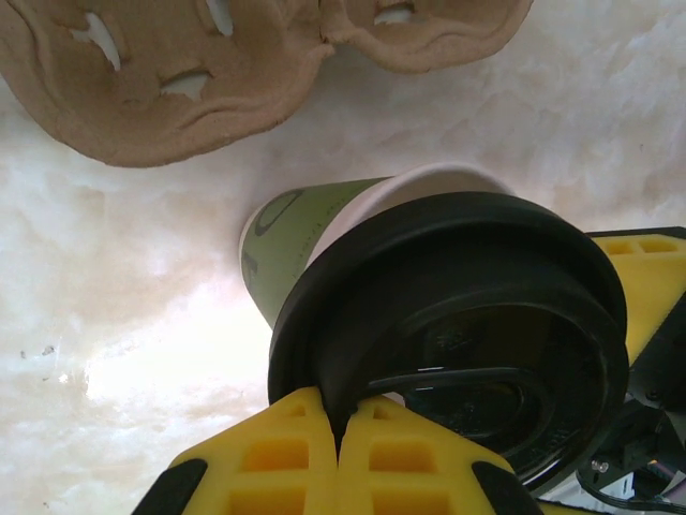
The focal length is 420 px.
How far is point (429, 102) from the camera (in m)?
0.23
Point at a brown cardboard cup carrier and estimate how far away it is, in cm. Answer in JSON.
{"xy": [105, 101], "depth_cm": 16.2}
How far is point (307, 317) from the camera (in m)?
0.09
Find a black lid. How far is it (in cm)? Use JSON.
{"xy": [470, 305], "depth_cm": 7.5}
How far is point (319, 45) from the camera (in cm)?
15.9
